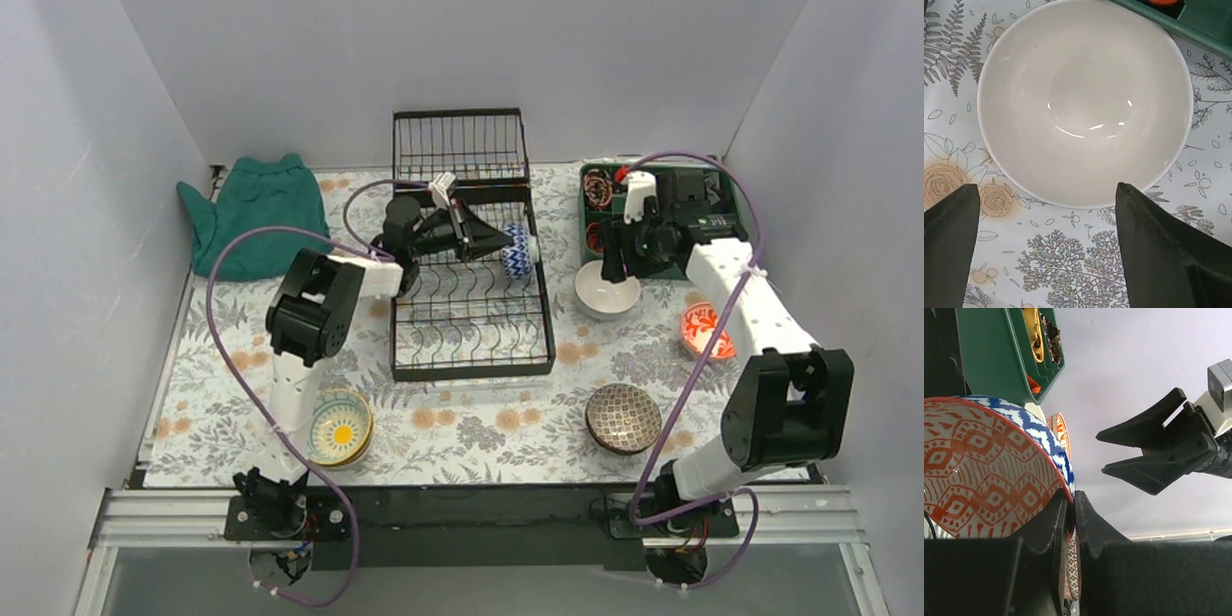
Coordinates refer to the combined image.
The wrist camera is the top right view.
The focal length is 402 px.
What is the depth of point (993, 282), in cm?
31.9
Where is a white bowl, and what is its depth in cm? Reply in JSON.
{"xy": [1084, 101], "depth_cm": 28.0}
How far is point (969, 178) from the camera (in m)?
0.302
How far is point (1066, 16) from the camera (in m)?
0.227
